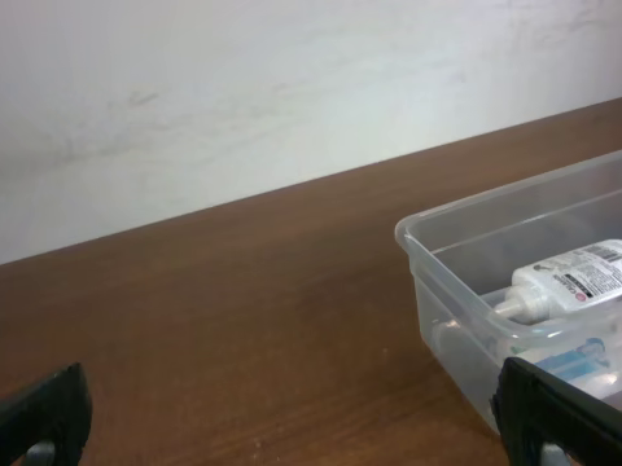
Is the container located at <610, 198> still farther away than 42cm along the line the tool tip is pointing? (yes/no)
No

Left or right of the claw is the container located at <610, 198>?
right

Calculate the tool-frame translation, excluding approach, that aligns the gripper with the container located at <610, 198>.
26.1cm right, 5.4cm down

